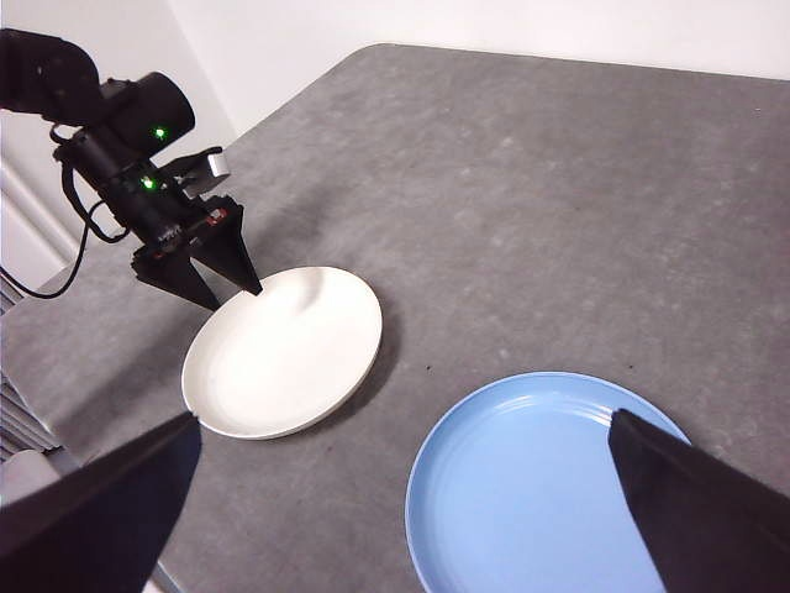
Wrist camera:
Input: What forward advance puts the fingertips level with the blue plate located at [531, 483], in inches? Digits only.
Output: 8.6
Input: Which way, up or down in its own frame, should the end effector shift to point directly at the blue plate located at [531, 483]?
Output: down
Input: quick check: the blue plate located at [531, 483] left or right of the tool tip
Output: right
